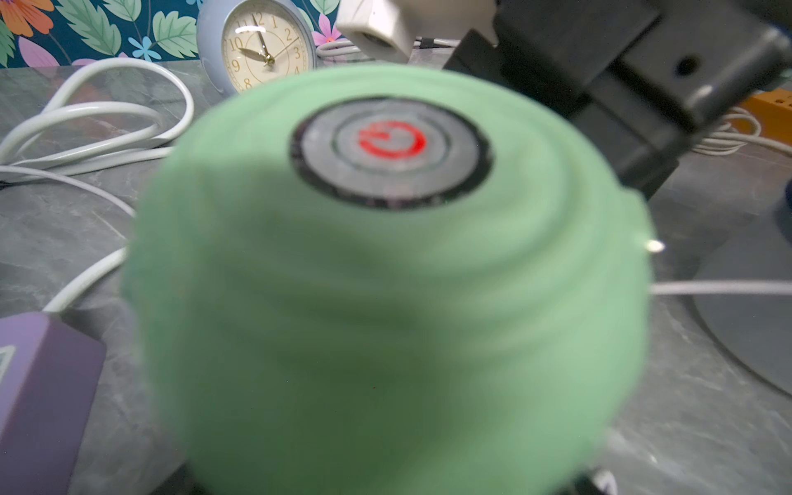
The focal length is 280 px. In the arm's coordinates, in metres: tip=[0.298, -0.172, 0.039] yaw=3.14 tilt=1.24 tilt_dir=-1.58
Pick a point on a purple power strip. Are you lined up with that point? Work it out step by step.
Purple power strip: pixel (70, 354)
Going straight down, the gripper lands at: (381, 428)
Gap right in the picture ≈ -0.134 m
Gap up in the picture ≈ 0.023 m
Picture right, in the arm's axes = (cos(yaw), sin(yaw)) = (cos(3.14), sin(3.14)) = (-1.000, 0.002)
Picture up, in the arm's axes = (-sin(yaw), cos(yaw)) = (-0.002, -1.000)
Move = gap right * picture right + gap up * picture up = -0.134 * (-1.000, 0.002) + 0.023 * (-0.002, -1.000) = (0.134, -0.023) m
New position = tip + move = (0.298, -0.172) + (0.134, -0.023) = (0.432, -0.195) m
Distance to move = sqrt(0.134^2 + (-0.023)^2) = 0.136 m
Lined up (within 0.02 m)? 0.136 >= 0.02, so no
